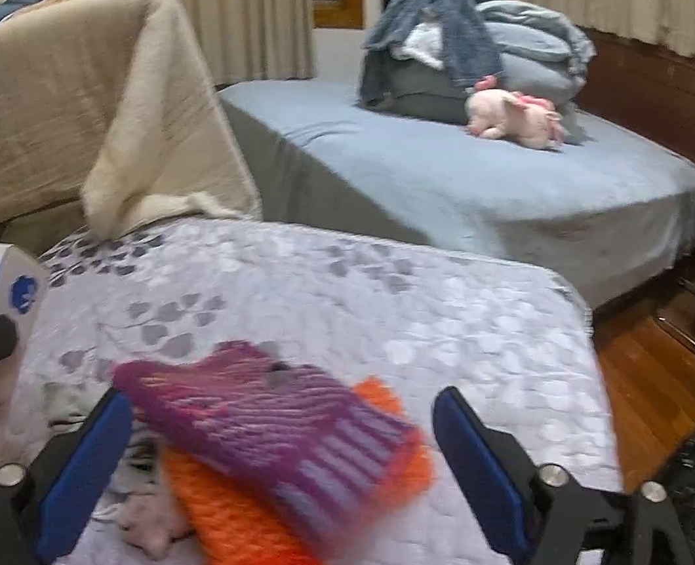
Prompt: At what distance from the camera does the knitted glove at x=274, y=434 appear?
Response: 5.4 inches

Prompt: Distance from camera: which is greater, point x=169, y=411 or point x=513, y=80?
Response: point x=513, y=80

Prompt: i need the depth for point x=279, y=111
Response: 50.0 inches

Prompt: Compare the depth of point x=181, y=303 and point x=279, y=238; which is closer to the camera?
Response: point x=181, y=303

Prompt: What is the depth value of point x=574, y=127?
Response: 48.2 inches

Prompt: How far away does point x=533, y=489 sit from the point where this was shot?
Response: 2.9 inches

